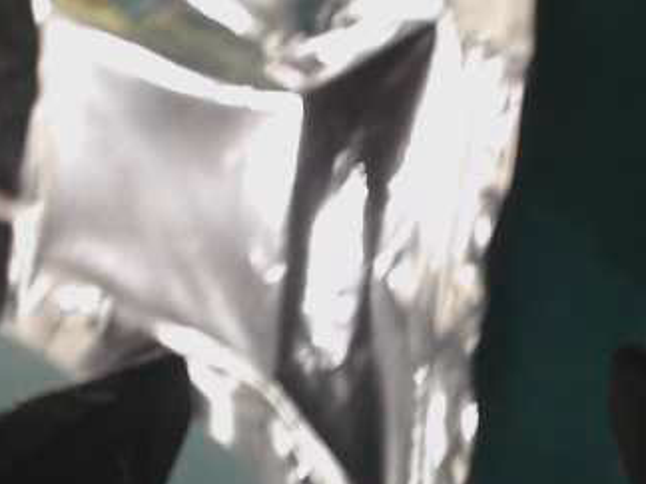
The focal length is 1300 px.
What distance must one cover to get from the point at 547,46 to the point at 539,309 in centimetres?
4.4

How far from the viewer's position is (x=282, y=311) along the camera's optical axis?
244mm

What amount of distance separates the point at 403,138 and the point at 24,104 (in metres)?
0.128

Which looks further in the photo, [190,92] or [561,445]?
[190,92]

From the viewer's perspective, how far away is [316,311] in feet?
0.779

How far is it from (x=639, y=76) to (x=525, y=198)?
0.030 m

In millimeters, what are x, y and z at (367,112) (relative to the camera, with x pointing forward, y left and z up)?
(226, -8, 22)

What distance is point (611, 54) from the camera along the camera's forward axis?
0.668 ft

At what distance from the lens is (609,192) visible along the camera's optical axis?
20.6 cm

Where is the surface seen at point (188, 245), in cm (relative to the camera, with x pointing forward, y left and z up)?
(26.3, 2.7, -0.1)

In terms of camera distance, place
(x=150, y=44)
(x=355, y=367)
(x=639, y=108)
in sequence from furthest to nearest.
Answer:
(x=150, y=44)
(x=355, y=367)
(x=639, y=108)

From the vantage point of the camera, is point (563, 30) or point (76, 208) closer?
point (563, 30)

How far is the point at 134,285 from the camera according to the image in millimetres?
282

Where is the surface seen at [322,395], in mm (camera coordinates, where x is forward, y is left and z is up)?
(240, 0, -29)

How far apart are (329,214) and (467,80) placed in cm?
3.9

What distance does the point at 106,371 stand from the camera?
0.999 ft

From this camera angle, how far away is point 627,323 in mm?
206

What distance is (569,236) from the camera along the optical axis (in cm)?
21.3

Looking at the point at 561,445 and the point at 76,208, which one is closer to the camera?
the point at 561,445

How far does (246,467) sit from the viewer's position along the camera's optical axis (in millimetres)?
282

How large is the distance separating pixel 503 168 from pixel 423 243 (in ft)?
0.074

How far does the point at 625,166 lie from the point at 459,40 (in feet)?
0.109

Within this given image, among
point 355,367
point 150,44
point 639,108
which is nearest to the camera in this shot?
point 639,108
